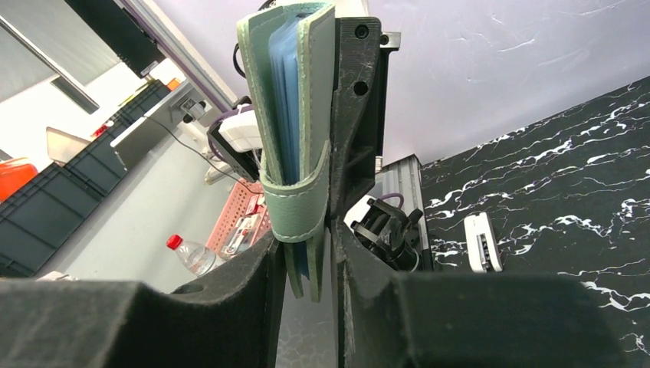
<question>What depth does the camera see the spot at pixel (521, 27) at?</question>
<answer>roughly 58.6 centimetres</answer>
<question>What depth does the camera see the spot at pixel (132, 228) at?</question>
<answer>roughly 225.7 centimetres</answer>
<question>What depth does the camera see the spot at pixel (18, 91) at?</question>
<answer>roughly 227.6 centimetres</answer>
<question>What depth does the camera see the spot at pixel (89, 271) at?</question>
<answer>roughly 195.1 centimetres</answer>
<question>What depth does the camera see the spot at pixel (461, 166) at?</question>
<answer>roughly 68.4 centimetres</answer>
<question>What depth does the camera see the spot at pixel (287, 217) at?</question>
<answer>roughly 11.5 centimetres</answer>
